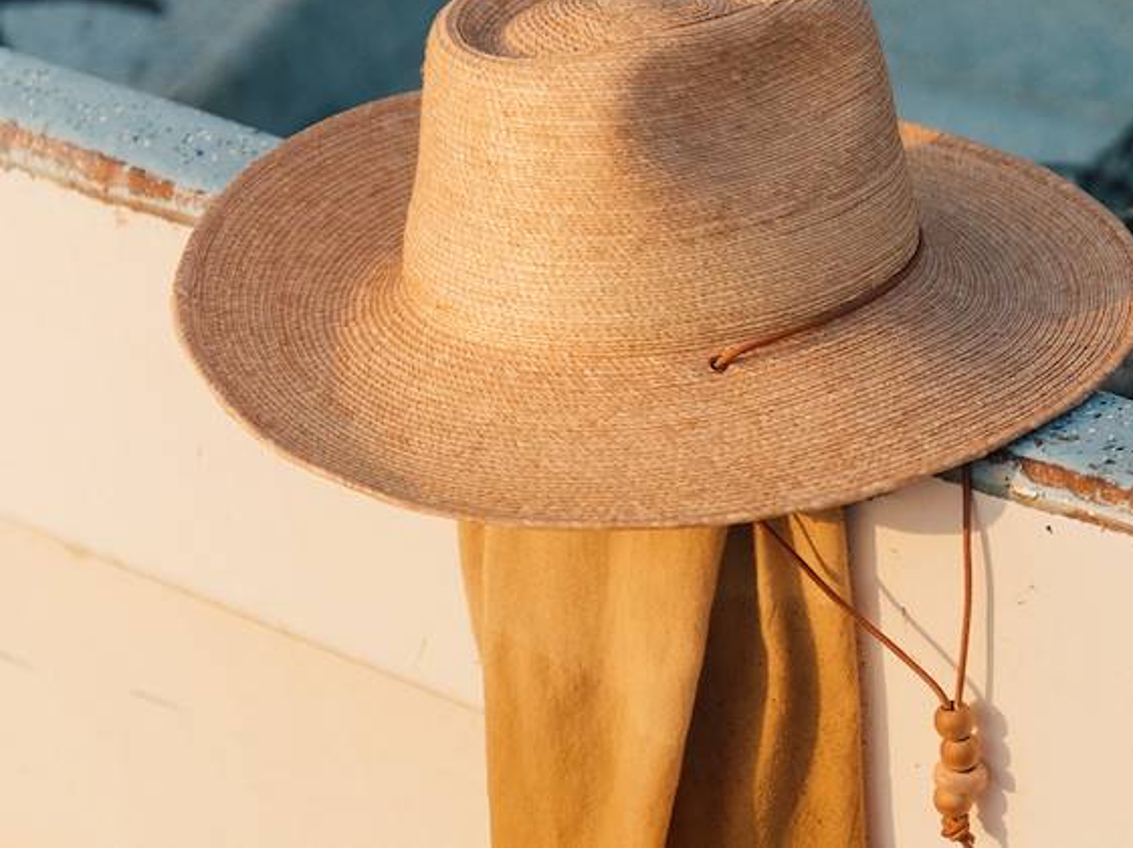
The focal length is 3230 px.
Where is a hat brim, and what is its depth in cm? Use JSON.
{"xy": [645, 416], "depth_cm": 117.3}
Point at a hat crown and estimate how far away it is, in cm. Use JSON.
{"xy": [653, 152], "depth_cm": 117.8}
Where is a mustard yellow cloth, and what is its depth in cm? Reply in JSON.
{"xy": [665, 685], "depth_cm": 120.3}
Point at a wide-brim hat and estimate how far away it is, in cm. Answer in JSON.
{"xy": [653, 265], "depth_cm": 118.8}
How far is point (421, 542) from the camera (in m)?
1.307
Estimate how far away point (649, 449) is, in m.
1.160
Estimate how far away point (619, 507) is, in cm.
112.9
